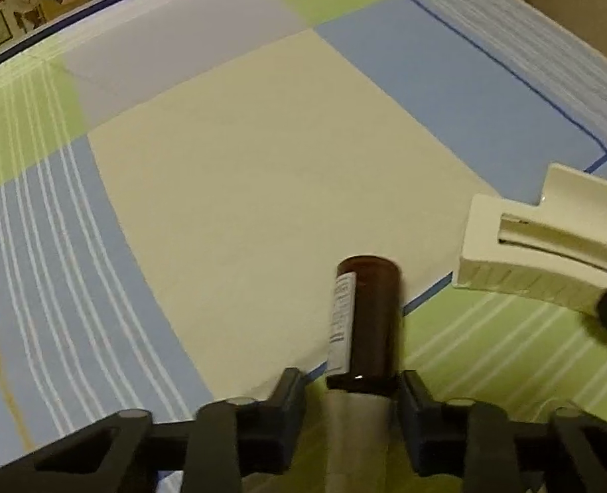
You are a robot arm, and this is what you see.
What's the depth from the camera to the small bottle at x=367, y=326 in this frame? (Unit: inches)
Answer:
Looks like 5.9 inches.
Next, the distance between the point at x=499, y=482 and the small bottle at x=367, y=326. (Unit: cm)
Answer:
8.5 centimeters or so.
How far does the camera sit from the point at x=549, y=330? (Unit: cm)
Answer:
It's roughly 17.1 centimeters from the lens.
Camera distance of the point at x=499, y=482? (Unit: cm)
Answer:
Maybe 6.6 centimeters.
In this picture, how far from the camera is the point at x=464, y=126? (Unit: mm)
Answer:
Somewhere near 230 millimeters.
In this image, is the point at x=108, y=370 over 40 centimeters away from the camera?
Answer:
no
